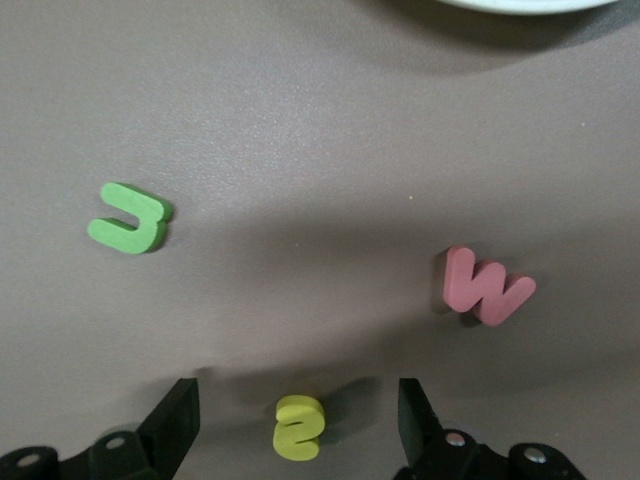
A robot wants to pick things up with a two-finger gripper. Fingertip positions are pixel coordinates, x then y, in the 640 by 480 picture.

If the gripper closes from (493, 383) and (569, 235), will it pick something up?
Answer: No

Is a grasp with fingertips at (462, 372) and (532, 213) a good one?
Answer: Yes

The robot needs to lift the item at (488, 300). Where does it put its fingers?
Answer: [[454, 339], [506, 236]]

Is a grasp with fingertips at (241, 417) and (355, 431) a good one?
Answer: Yes

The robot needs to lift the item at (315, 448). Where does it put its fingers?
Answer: [[250, 422], [349, 425]]

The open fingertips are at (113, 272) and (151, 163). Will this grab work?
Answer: Yes

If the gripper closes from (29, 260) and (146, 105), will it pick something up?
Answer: No

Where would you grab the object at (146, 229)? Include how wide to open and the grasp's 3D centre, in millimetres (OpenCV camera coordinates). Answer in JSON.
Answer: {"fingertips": [[74, 193], [192, 244]], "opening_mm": 48, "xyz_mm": [-72, -10, 147]}

